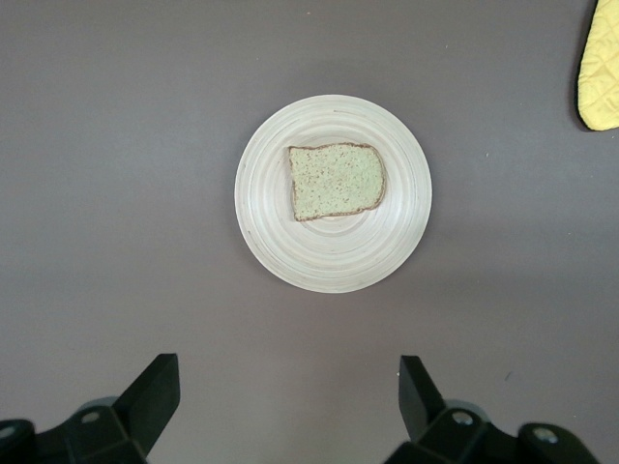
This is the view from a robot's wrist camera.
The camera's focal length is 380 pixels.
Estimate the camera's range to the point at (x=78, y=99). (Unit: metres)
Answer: 0.604 metres
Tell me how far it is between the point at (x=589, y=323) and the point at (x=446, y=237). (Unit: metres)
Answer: 0.284 metres
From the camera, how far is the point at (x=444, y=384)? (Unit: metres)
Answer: 0.648 metres
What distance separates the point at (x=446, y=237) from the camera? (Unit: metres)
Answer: 0.621 metres
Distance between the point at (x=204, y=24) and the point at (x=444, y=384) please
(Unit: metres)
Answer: 0.715 metres
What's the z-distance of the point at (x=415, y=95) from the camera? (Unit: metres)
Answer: 0.594 metres
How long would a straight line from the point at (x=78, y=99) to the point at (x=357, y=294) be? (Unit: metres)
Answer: 0.560 metres
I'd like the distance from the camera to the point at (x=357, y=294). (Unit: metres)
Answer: 0.639 metres
